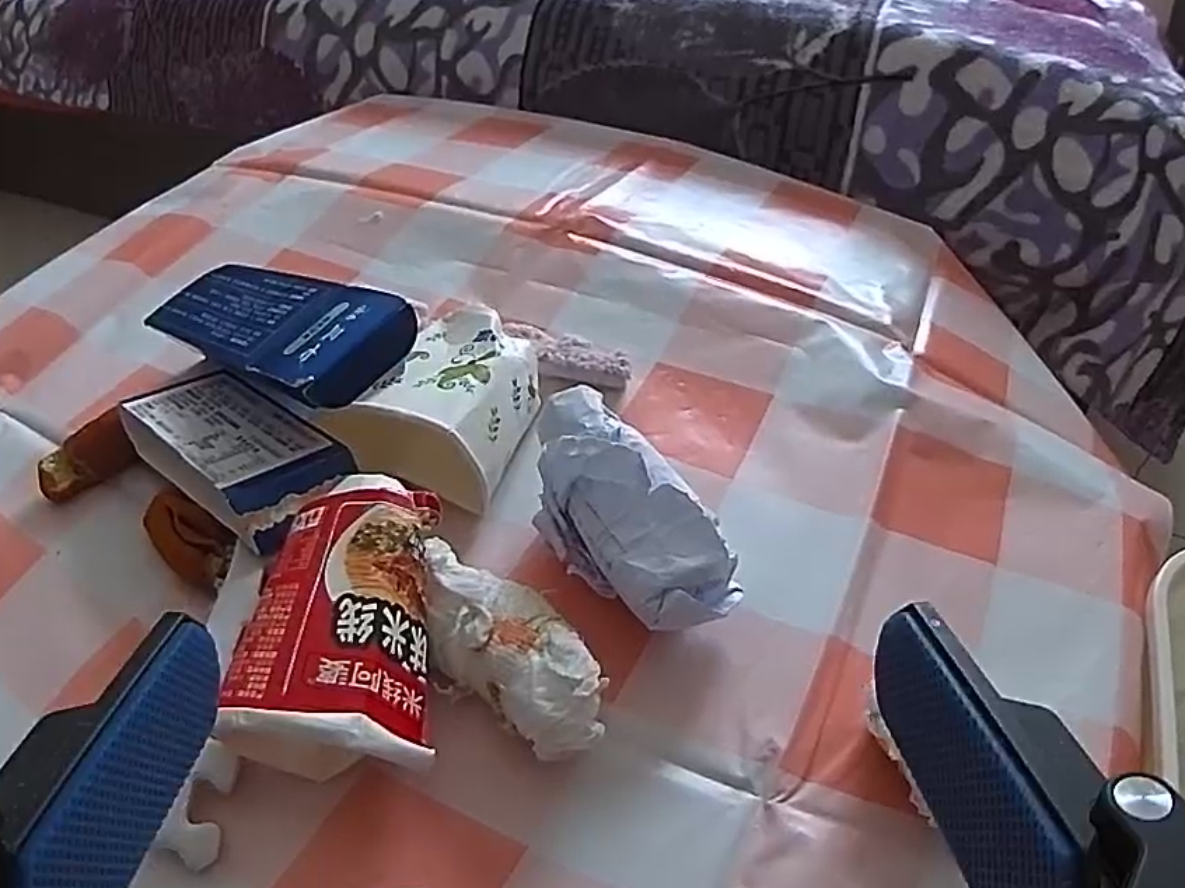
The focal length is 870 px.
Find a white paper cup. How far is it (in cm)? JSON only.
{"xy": [461, 401], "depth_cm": 31.8}
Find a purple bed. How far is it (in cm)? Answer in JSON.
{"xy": [636, 23], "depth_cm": 60.3}
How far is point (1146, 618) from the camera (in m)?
0.272
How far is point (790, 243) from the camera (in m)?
0.473
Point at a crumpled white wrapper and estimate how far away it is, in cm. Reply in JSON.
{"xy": [517, 653], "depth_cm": 24.5}
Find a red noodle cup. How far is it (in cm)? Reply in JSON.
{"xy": [342, 625], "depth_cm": 23.6}
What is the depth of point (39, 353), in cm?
40.8
